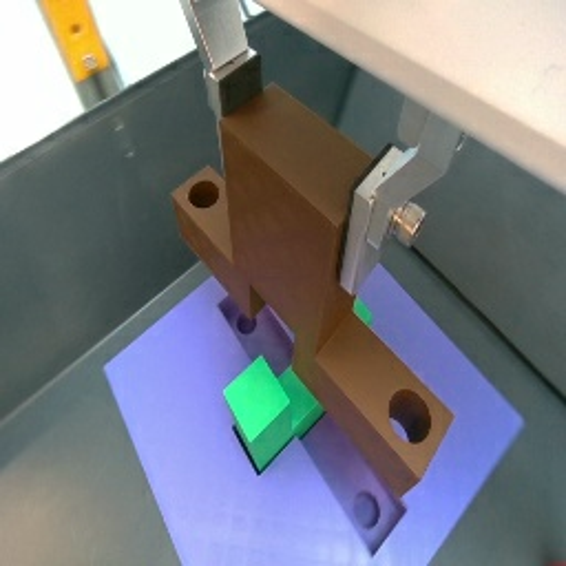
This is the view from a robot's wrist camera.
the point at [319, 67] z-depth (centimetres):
38.4
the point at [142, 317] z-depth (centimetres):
36.1
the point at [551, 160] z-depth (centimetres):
6.0
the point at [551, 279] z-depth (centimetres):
30.0
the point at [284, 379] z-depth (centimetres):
25.9
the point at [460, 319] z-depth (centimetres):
34.3
